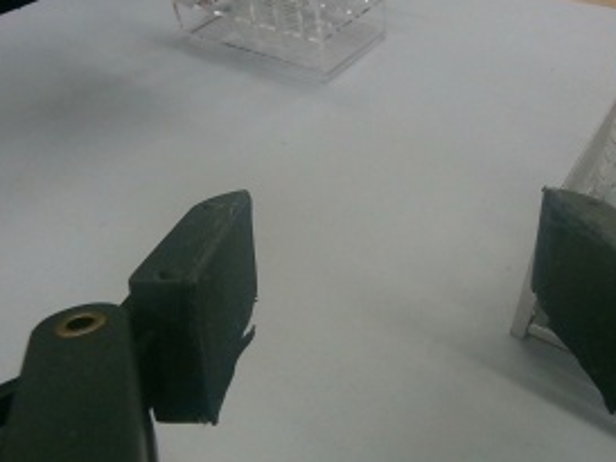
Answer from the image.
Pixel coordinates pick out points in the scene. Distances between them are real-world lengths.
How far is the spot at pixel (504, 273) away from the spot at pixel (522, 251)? They're about 1.7 cm apart.
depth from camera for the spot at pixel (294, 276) It's 23.5 cm away.
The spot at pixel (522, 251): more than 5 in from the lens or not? Yep
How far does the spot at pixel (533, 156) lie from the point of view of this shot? Depth: 27.2 cm.
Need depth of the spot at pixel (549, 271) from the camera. Depth: 9.2 cm.
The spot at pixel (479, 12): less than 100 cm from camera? Yep
